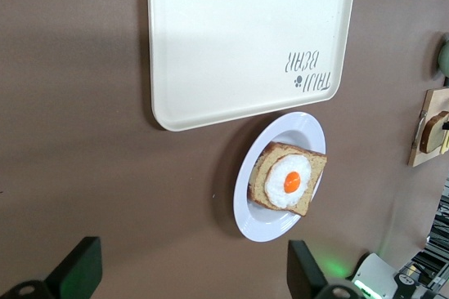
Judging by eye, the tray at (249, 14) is four hundred nine millimetres from the camera.
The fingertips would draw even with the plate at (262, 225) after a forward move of three hundred forty-one millimetres.
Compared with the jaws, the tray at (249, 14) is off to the right.
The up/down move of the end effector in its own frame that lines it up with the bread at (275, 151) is twelve millimetres up.
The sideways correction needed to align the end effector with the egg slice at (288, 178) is one hundred twenty-four millimetres right.
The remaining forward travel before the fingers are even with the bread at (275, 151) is three hundred twenty millimetres.
